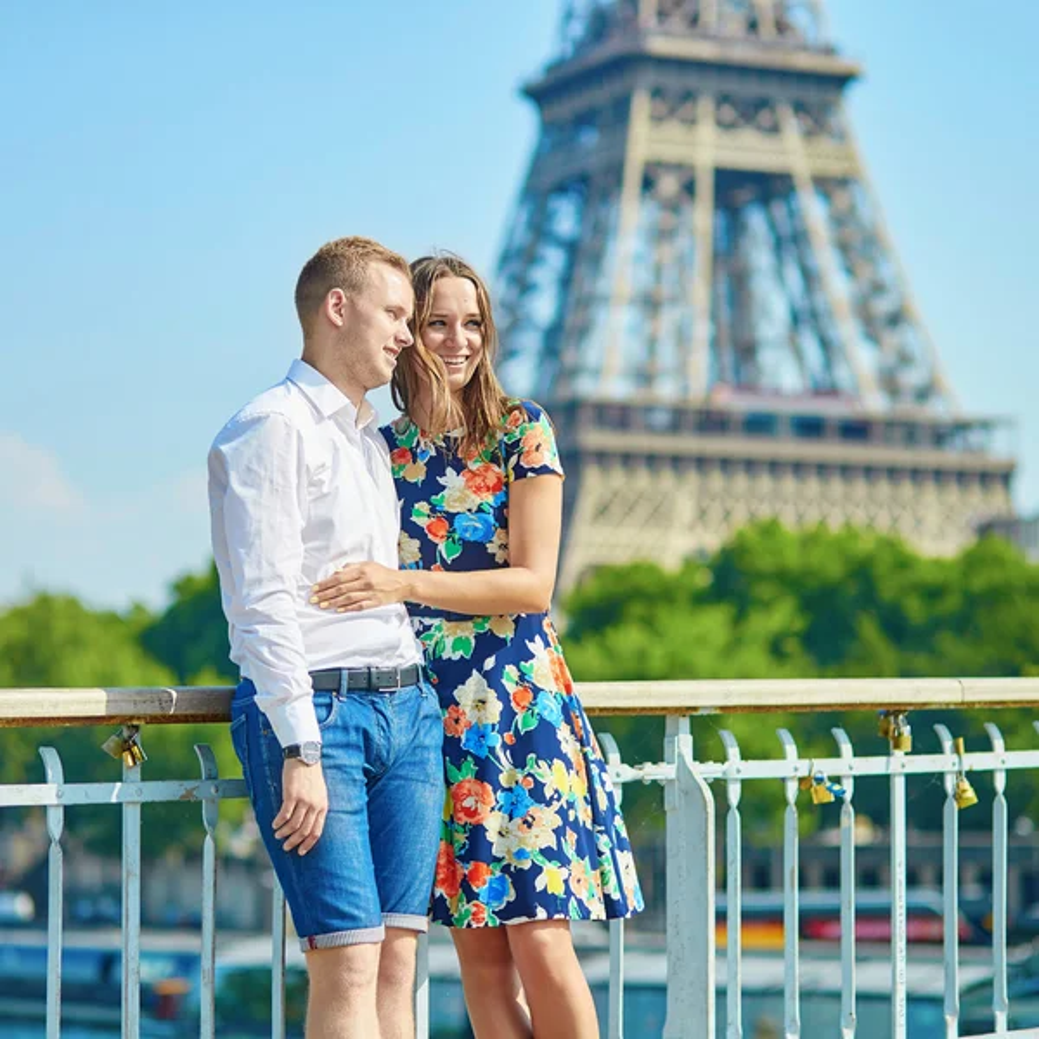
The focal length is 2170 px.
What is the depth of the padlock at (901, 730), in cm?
606.2
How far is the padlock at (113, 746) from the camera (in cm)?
469.1
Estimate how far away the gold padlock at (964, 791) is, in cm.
613.7
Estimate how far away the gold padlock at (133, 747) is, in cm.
473.8
